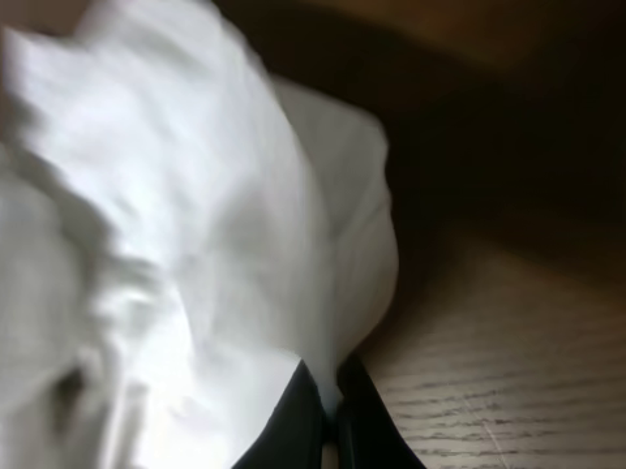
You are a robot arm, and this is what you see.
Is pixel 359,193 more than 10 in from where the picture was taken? Nope.
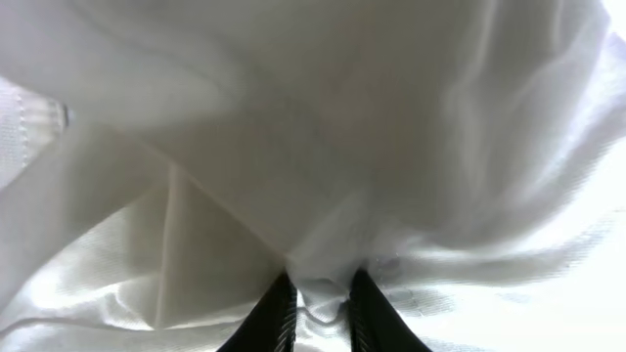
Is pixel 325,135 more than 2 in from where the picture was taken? Yep.
